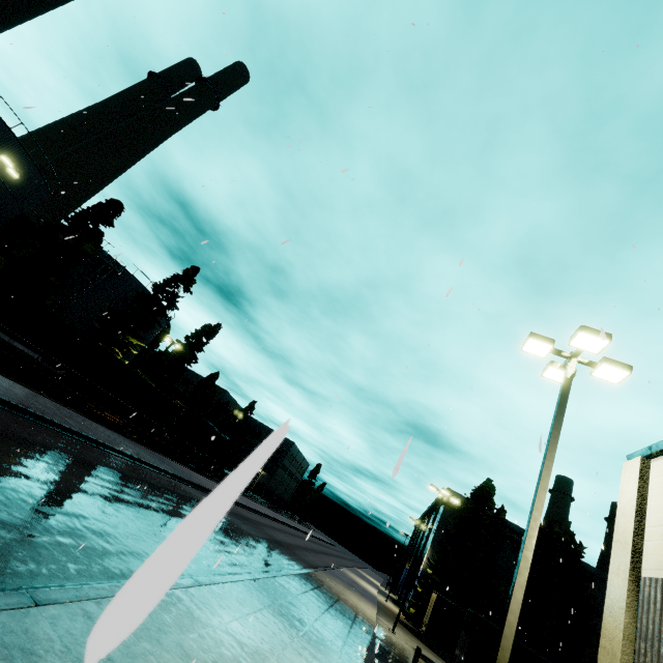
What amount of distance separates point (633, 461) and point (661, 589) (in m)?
2.77

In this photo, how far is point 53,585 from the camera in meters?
5.46

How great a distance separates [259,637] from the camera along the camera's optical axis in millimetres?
8062

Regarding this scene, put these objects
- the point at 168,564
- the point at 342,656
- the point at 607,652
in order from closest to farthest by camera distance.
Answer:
the point at 168,564
the point at 607,652
the point at 342,656

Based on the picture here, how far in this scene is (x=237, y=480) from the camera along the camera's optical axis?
0.30m

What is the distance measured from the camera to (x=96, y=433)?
1992cm

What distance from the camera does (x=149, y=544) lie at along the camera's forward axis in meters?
9.98

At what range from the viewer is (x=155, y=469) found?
75.0ft

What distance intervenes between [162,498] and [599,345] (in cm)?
1894

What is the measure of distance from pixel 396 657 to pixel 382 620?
10625mm

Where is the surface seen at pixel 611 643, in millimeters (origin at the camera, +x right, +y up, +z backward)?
(5237, -5837, -6195)

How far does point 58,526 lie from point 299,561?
23.8m

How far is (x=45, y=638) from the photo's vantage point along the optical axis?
412 cm

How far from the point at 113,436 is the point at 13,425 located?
464 inches

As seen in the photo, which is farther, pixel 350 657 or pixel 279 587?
pixel 279 587

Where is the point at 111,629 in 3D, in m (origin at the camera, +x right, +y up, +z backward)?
(-0.14, -0.20, -0.22)

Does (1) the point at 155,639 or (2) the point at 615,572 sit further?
(2) the point at 615,572

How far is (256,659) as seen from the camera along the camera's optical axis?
6.99 meters

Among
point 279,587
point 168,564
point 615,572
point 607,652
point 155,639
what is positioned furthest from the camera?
point 279,587

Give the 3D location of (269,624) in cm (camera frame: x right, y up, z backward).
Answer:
(-173, -821, -930)

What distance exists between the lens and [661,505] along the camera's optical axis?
670 cm

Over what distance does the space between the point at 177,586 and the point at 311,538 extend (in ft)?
225

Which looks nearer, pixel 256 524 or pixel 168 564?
pixel 168 564
